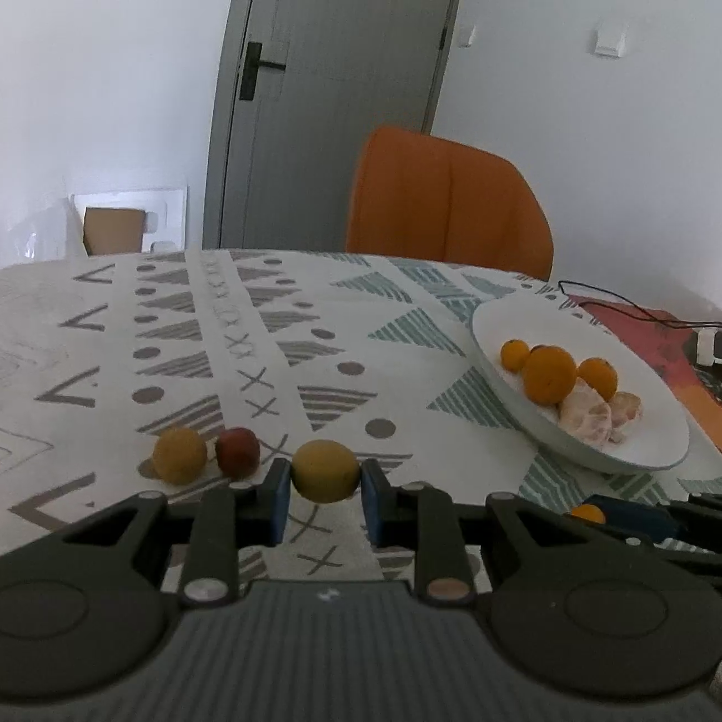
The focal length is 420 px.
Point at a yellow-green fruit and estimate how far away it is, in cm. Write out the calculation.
Location: (324, 467)
Endpoints: (325, 440), (325, 502)
Size in pixels = 502 − 440 = 62 px
Actual size ≈ 2.2 cm
Distance = focal length × actual size / size in pixels = 420 × 2.2 / 62 = 14.9 cm
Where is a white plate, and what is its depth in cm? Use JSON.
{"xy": [657, 442], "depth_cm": 24.1}
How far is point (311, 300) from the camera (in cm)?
35.4
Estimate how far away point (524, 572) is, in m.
0.06
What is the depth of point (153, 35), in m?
1.01
